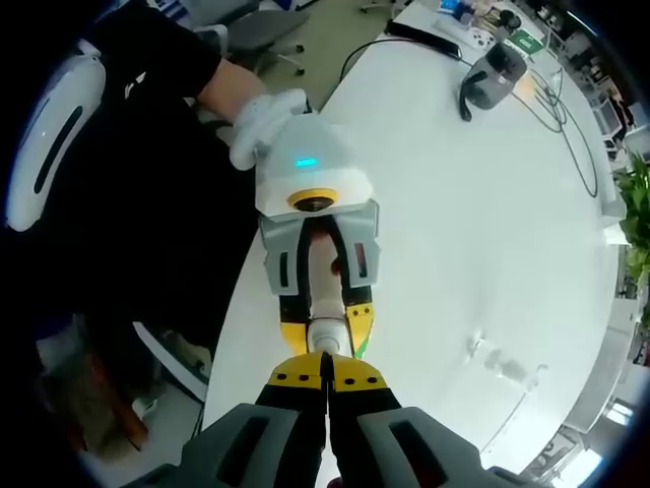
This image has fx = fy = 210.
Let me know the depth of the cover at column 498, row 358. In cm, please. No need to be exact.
roughly 18 cm
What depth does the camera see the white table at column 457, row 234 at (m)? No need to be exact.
roughly 0.24 m
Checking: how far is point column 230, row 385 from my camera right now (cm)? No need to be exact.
roughly 23 cm
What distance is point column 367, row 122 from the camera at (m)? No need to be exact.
roughly 0.24 m
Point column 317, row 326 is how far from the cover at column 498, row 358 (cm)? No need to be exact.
roughly 23 cm
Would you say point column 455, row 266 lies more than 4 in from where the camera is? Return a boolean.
true
